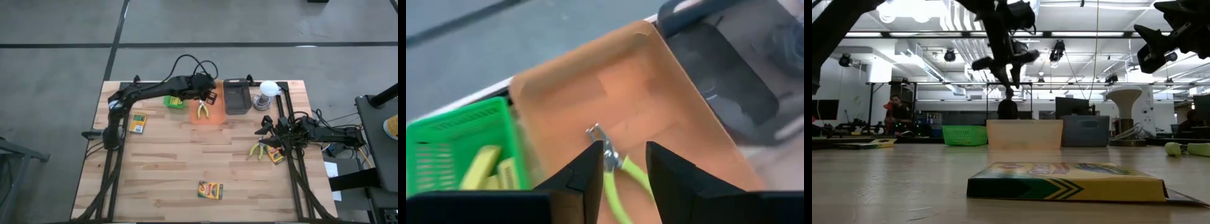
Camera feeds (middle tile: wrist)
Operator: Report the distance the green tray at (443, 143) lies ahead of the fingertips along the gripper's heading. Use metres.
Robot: 0.133 metres
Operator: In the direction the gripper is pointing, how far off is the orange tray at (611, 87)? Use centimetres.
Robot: 20.2 centimetres
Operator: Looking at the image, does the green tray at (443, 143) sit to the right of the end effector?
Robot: No
